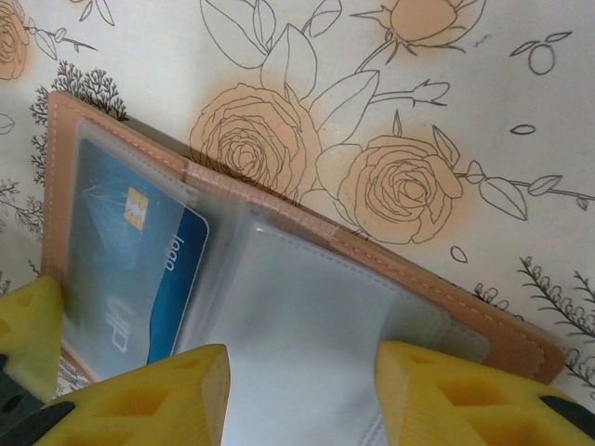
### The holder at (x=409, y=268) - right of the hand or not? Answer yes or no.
Yes.

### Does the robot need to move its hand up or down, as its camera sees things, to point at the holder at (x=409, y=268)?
Up.

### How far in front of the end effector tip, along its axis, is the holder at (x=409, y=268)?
0.6 cm.

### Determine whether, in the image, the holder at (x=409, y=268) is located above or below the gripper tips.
Above.

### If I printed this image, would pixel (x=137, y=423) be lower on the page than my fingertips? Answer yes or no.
Yes.

